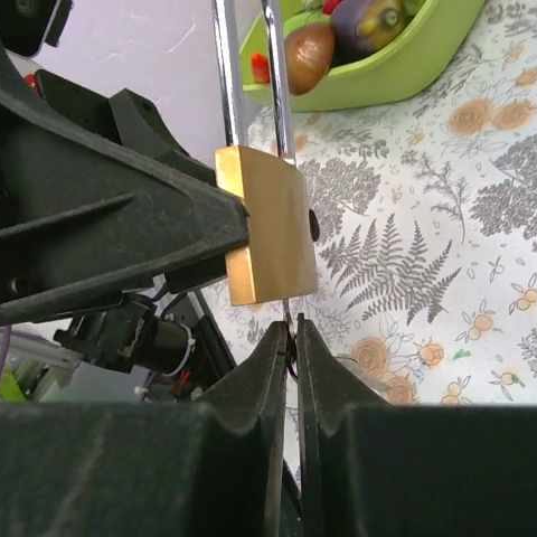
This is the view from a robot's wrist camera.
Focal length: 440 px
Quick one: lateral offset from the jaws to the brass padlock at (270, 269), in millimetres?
left by 7 millimetres
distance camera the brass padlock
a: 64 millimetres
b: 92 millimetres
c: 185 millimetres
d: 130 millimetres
d
